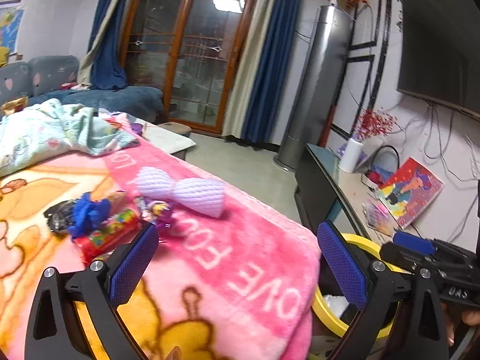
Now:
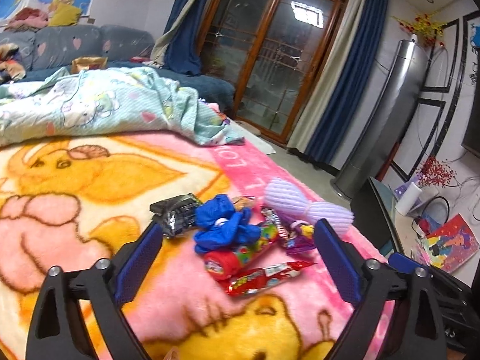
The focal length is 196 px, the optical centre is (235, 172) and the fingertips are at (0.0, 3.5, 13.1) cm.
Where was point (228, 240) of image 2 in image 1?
[79, 228]
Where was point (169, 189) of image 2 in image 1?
[62, 198]
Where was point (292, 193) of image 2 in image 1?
[156, 177]
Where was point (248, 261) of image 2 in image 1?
[102, 242]
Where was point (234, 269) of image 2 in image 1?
[89, 250]
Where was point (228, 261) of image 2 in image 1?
[84, 245]
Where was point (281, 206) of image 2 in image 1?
[148, 192]
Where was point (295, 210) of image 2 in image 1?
[160, 193]
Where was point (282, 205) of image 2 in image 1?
[150, 191]
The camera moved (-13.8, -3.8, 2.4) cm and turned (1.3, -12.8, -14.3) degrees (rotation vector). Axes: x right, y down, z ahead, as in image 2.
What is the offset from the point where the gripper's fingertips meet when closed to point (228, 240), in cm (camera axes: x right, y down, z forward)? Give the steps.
Match in image 1: (79, 228)
Lens distortion: too large to triangulate
Depth by eye: about 16.9 cm
Right of the camera: about -0.6 cm
Down from the camera: about 6.2 cm
Offset = (right, down, depth) - fingertips = (-0.6, 6.2, 16.9) - (0.0, 3.5, 13.1) = (-0.6, 2.7, 3.8) cm
If I closed now, would that point be between the fingertips? no
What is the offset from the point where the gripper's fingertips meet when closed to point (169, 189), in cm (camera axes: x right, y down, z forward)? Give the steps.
Match in image 1: (62, 198)
Lens distortion: too large to triangulate
Depth by eye: about 25.8 cm
Right of the camera: about -9.1 cm
Down from the camera: about 2.3 cm
Offset = (right, down, depth) - fingertips = (-9.1, 2.3, 25.8) - (0.0, 3.5, 13.1) = (-9.1, -1.2, 12.7) cm
If I closed now, would that point be between the fingertips? no
